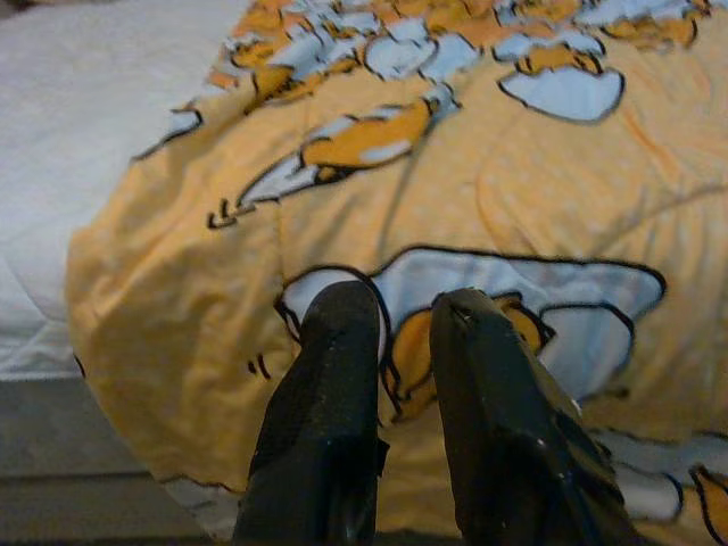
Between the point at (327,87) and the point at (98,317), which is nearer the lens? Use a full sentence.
Of the point at (327,87) and the point at (98,317), the one nearer the lens is the point at (98,317).

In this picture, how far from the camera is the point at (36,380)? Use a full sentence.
The photo places the point at (36,380) at a depth of 44.9 cm.

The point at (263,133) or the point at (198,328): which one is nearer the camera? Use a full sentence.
Between the point at (198,328) and the point at (263,133), the nearer to the camera turns out to be the point at (198,328).

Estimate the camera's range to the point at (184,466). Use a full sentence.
The point at (184,466) has a depth from the camera of 48.5 cm.

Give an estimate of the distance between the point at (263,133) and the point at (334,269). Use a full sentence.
As the crow flies, the point at (263,133) to the point at (334,269) is 20.1 cm.

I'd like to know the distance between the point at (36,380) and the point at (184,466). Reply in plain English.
Straight-line distance, the point at (36,380) to the point at (184,466): 16.9 cm.

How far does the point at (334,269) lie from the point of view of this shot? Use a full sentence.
The range from the camera to the point at (334,269) is 38.5 cm.

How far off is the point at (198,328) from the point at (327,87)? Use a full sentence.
The distance from the point at (327,87) to the point at (198,328) is 34.6 cm.

